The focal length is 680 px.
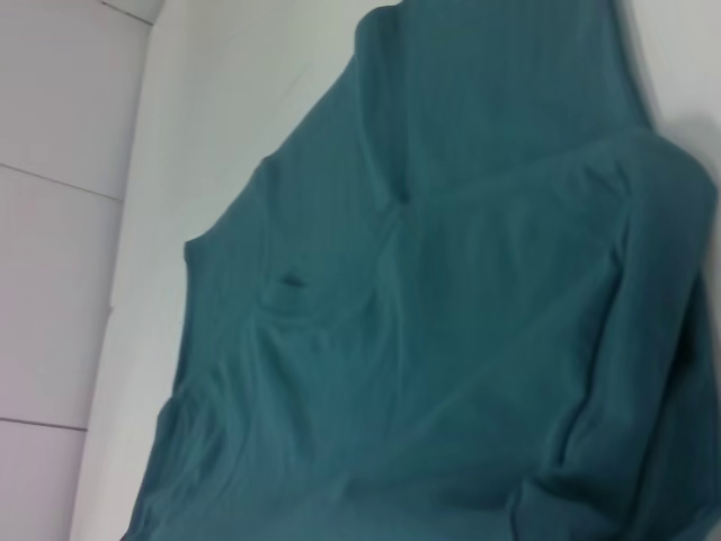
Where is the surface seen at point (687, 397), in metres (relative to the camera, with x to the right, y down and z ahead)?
(0.109, 0.042, 0.234)

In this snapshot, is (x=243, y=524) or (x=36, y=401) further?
(x=36, y=401)

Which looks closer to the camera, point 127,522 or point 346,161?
point 346,161

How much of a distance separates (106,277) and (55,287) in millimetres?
79

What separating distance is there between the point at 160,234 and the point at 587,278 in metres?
0.73

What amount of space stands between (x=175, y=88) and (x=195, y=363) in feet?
1.81

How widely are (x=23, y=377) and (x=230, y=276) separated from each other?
0.52m

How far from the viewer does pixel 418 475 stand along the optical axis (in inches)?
12.98

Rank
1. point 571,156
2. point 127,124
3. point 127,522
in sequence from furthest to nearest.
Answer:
1. point 127,124
2. point 127,522
3. point 571,156

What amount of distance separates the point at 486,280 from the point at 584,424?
3.67 inches

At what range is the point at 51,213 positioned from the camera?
108.2 cm

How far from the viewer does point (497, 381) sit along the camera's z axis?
0.31m

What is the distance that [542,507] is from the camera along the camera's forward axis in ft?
0.84

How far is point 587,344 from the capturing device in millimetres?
269

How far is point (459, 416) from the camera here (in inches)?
12.61

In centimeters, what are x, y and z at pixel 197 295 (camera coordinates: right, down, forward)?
(-17.0, 2.3, 68.7)

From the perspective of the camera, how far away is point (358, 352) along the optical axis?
41.0cm

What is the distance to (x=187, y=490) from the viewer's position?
574 mm

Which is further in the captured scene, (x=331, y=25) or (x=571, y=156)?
(x=331, y=25)

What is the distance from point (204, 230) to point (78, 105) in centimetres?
58.9

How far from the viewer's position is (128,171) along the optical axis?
1.18 m

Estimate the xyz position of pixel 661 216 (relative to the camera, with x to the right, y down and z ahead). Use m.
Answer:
(0.110, -0.021, 0.257)

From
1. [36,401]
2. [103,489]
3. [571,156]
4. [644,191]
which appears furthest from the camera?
[36,401]
